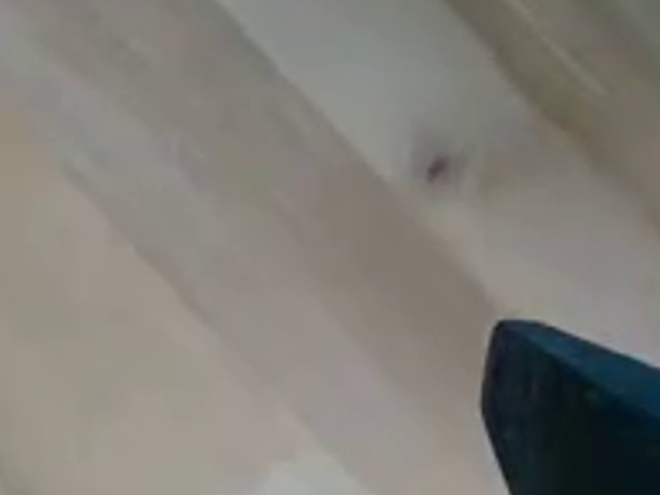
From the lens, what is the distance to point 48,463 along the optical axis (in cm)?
20.3

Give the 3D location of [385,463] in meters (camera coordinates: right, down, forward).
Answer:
(0.010, 0.042, 0.226)

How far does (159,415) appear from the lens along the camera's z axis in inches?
8.25

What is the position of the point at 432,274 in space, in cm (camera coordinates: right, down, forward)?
(1.9, 0.5, 22.5)

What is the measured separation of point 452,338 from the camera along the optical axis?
0.748ft

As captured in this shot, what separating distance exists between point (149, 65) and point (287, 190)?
3.6cm

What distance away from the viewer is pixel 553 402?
0.340ft

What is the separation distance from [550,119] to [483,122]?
14 mm

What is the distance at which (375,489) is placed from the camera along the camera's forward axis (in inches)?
8.88

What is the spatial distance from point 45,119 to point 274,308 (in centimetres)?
5.7

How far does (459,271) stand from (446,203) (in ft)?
0.044

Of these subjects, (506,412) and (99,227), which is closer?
(506,412)

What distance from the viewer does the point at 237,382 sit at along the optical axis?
214 millimetres

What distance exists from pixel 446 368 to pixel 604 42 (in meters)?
0.071

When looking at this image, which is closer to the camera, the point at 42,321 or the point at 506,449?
the point at 506,449

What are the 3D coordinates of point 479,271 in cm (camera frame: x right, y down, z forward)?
(2.8, 0.4, 22.9)

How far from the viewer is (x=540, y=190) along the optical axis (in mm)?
231

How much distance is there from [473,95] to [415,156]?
0.016 metres

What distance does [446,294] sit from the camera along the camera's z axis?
227mm

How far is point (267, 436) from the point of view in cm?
21.7
